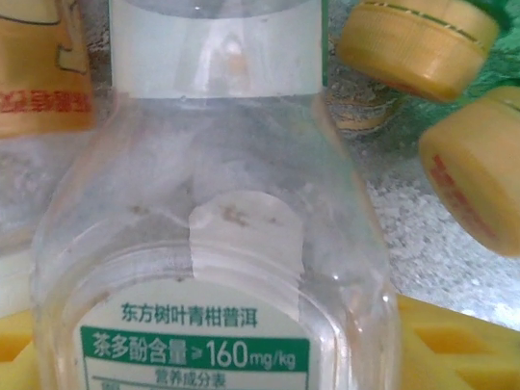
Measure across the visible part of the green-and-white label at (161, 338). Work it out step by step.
Physical size ≈ 3.5 cm
Edges: (74, 338), (306, 338)
Size in pixels = 306 - 74 = 232 px
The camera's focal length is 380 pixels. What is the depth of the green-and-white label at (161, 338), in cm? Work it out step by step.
Depth = focal length × physical size / size in pixels = 380 × 3.5 / 232 = 5.7 cm
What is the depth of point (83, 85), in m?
0.087
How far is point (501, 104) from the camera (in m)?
0.067
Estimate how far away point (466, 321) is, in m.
0.071
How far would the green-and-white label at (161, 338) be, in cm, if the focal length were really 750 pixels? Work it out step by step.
Depth = focal length × physical size / size in pixels = 750 × 3.5 / 232 = 11.3 cm
